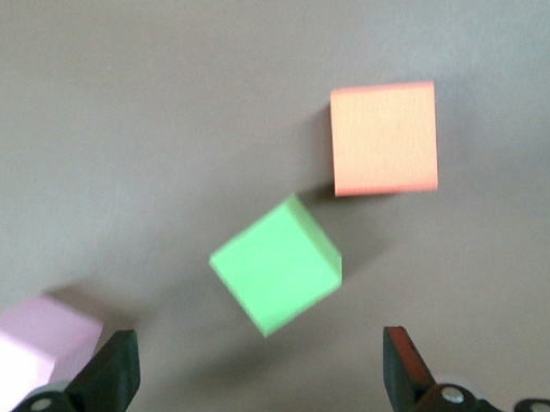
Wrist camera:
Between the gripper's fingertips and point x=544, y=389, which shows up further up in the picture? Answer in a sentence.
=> The gripper's fingertips are further up in the picture.
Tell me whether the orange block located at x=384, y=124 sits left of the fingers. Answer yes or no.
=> No.
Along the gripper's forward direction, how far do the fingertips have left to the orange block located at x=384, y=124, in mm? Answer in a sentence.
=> Looking down the gripper's axis, the fingertips are behind the orange block located at x=384, y=124 by 81 millimetres.
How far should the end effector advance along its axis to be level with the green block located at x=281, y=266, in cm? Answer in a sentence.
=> The forward distance from the fingertips along the tool axis to the green block located at x=281, y=266 is 8.6 centimetres.
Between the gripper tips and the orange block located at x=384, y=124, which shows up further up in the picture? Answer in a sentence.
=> The orange block located at x=384, y=124 is further up in the picture.
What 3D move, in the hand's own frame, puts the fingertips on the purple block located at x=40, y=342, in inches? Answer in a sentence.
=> It's 6.5 inches to the left, 2.7 inches down and 4.8 inches forward.
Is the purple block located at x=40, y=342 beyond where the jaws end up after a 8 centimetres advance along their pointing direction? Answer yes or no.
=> Yes.
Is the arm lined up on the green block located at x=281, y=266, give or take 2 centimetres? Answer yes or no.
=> Yes.
